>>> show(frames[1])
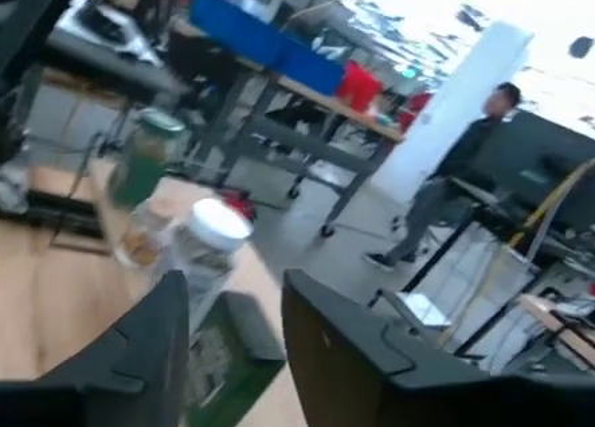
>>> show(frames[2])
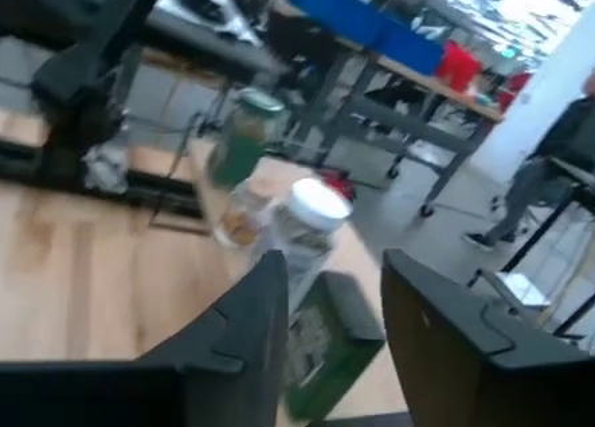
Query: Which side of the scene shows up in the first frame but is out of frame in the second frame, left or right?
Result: right
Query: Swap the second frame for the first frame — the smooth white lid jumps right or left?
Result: left
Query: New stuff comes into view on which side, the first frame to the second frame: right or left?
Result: left
